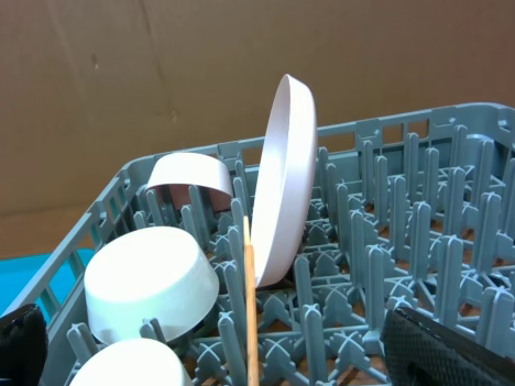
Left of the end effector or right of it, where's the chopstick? right
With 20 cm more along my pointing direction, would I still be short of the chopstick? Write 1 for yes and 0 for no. 0
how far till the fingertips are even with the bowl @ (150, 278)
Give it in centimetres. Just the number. 15.2
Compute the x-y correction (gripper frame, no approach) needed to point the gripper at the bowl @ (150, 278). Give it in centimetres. left 5.1 and down 10.1
